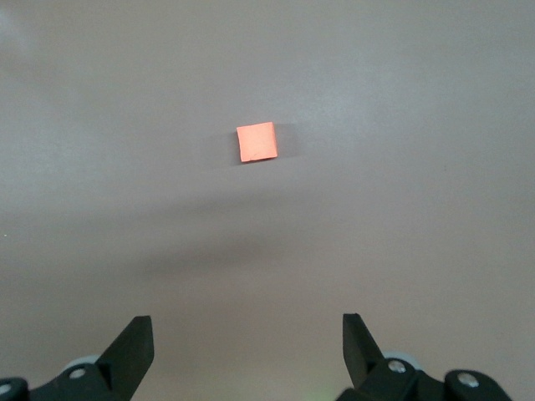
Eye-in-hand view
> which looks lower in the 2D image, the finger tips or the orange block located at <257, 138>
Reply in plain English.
The finger tips are lower in the 2D image.
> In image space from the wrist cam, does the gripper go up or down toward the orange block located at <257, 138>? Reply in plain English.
It has to go up to point at the orange block located at <257, 138>.
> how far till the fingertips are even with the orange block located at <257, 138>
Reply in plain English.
Close to 41.5 cm.
